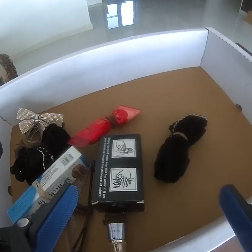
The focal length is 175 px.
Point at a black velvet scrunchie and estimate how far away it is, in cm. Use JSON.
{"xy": [176, 152], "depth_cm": 21.6}
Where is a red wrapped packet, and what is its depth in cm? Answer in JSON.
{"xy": [101, 126], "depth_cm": 24.8}
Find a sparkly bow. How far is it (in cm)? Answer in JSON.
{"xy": [39, 118], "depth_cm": 24.3}
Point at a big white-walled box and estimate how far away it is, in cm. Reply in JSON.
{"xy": [99, 51], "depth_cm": 26.6}
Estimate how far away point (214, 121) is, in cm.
28.8
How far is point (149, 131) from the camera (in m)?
0.279
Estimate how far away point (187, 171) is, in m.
0.241
